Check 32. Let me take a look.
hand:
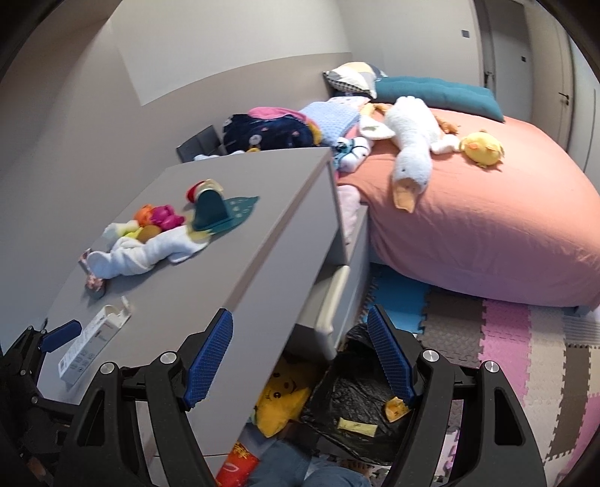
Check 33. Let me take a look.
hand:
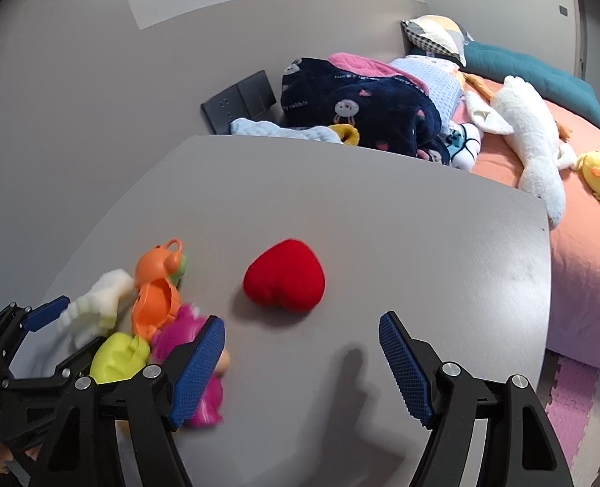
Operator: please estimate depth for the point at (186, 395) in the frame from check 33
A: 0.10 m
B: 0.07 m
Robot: B: 0.07 m
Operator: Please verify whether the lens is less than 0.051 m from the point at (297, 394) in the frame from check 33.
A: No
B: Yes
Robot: A: No
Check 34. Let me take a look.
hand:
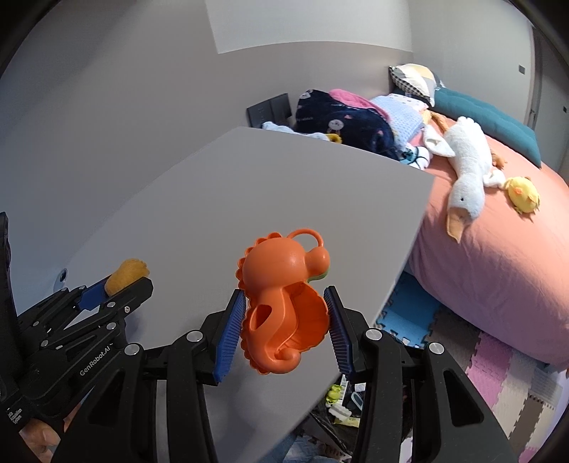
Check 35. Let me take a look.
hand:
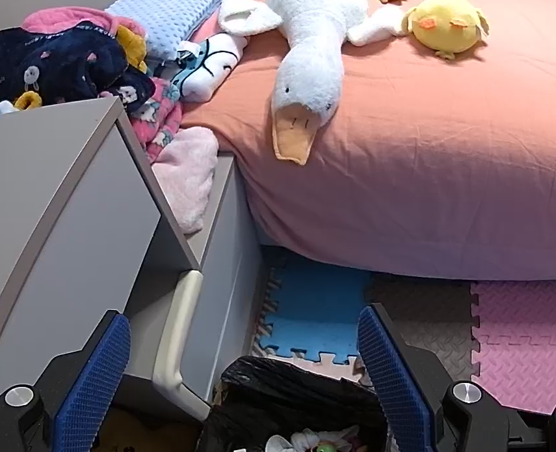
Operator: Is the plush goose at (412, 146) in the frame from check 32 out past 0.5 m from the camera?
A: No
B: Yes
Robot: B: Yes
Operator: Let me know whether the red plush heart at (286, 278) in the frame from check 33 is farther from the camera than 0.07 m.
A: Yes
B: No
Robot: A: Yes
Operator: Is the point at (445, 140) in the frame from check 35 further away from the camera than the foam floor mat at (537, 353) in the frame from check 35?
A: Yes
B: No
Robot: B: No
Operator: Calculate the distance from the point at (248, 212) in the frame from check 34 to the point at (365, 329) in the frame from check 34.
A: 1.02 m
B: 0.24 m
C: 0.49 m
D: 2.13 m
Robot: B: 0.24 m
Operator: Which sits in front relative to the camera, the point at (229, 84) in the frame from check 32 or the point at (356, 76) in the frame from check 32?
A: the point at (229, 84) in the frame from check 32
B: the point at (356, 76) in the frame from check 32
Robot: A: the point at (229, 84) in the frame from check 32
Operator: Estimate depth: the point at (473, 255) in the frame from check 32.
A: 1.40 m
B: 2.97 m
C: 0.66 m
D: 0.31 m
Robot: C: 0.66 m
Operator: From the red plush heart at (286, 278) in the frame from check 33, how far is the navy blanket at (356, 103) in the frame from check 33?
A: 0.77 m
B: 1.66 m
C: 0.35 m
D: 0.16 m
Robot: C: 0.35 m
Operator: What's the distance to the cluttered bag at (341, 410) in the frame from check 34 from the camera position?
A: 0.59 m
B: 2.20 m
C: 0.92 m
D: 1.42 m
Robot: A: 0.59 m
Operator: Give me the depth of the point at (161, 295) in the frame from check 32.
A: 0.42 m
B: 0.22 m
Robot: B: 0.22 m
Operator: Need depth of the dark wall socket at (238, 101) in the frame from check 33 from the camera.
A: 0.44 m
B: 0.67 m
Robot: A: 0.44 m
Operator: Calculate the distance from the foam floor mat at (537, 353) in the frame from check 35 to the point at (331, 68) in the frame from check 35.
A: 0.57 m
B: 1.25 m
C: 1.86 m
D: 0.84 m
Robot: D: 0.84 m
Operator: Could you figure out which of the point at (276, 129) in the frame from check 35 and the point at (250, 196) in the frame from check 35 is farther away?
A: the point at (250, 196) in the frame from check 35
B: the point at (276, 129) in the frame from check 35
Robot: A: the point at (250, 196) in the frame from check 35
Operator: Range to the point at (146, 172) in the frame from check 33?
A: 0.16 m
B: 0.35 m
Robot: B: 0.35 m
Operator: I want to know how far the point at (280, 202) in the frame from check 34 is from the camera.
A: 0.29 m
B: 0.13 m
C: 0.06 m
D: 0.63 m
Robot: A: 0.29 m
